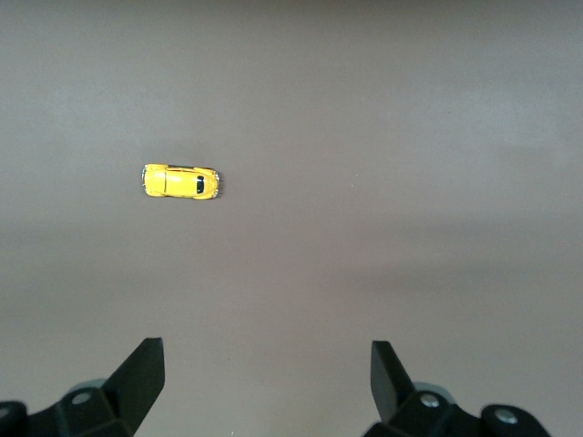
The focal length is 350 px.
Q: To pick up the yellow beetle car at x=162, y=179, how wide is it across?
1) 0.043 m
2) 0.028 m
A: 1
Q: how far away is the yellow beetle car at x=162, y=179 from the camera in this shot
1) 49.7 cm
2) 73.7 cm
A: 1
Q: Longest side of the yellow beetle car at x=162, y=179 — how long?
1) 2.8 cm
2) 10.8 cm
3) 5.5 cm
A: 2
